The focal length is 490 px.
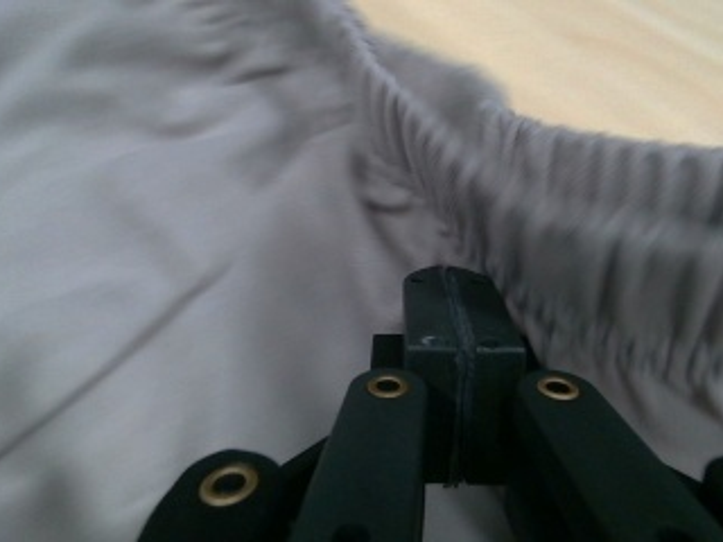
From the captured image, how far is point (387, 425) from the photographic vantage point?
2.46 inches

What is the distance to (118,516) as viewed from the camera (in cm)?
8.7

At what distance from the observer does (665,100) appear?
16.3 cm

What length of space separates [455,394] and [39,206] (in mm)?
113

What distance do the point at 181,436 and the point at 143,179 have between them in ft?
0.241

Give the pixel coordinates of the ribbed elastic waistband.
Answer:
(640,226)

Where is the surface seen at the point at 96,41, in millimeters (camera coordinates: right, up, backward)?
(-89, 77, -170)

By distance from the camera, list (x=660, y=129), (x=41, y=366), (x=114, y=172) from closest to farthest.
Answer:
(x=41, y=366) < (x=114, y=172) < (x=660, y=129)

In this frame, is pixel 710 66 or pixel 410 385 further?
pixel 710 66

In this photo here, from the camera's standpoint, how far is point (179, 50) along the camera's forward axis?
171 millimetres

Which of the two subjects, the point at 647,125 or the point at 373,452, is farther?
the point at 647,125

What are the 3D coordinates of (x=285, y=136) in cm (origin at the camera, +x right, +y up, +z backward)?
(-2.3, 4.2, -15.4)

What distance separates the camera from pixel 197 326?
4.15 inches

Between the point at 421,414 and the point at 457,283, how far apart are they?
0.038 metres

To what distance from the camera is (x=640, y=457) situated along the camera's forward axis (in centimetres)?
5.4

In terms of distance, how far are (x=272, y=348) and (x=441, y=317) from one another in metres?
0.040

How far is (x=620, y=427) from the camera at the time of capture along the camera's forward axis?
0.194ft

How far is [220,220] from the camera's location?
12.7 cm
